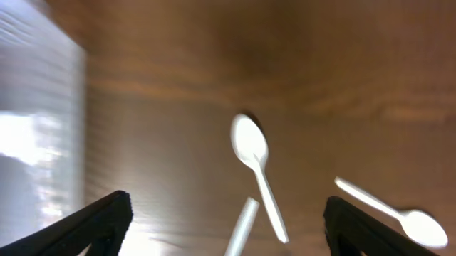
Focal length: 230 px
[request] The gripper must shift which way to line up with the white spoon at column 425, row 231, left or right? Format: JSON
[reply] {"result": "right"}
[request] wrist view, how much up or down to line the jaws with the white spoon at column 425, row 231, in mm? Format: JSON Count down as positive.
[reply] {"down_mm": 189}
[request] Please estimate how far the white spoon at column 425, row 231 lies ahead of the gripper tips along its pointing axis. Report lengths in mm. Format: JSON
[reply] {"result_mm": 157}
